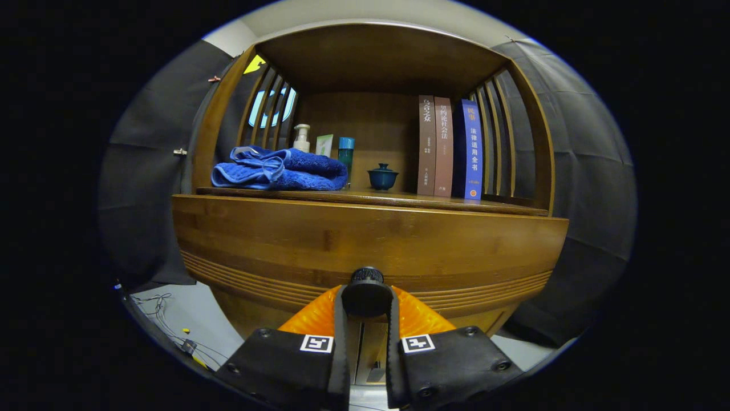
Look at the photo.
(1) closer one? the spot at (399, 247) / the spot at (379, 146)
Solution: spot at (399, 247)
(2) What distance separates the spot at (458, 263) from the camera? Give it in mm. Leave out the unit.
Solution: 171
(3) Along the viewing direction, how far away is the spot at (400, 123)? Give it in mm. Leave out the unit.
Solution: 499
(4) does the camera sit more than 100 mm from the spot at (474, 268)
Solution: Yes.
